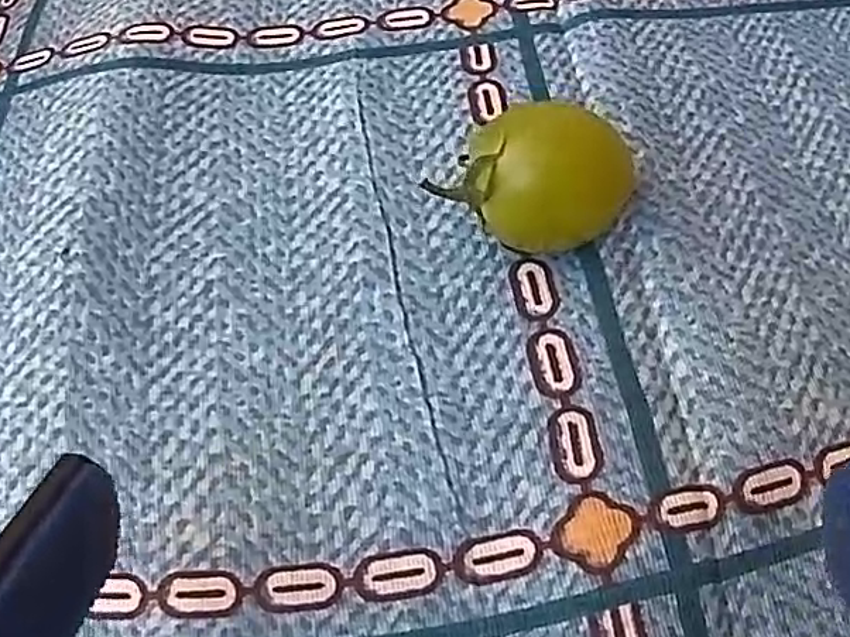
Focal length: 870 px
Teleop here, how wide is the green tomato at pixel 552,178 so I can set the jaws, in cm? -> 3.0 cm
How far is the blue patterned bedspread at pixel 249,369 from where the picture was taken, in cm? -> 15.0 cm
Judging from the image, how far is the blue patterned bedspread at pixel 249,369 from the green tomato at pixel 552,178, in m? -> 0.063 m
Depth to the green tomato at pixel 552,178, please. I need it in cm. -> 15.0 cm
